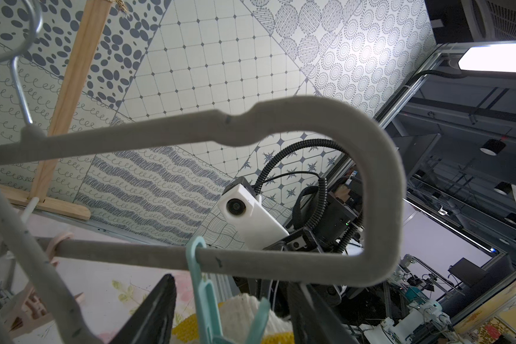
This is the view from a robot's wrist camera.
tool-frame up/down offset to the small teal clothes peg (mm; positive means up): -12
side shift to align with the small teal clothes peg (mm; use signs: + is right): -9
